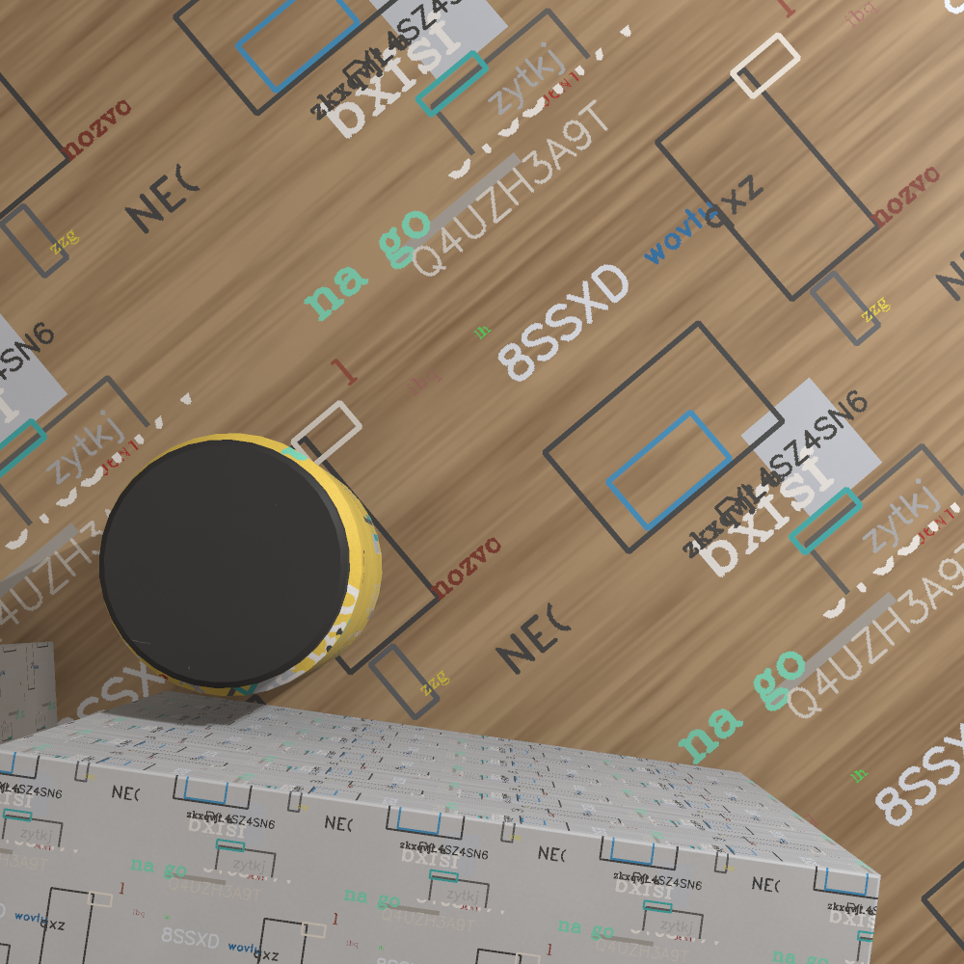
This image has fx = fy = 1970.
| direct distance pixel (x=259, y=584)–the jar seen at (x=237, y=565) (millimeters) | 9 |
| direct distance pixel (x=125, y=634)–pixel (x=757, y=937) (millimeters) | 233 |
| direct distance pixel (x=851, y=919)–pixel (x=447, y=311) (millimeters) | 352 |
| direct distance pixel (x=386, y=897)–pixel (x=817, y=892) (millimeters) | 108 |
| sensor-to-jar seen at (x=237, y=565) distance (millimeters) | 623 |
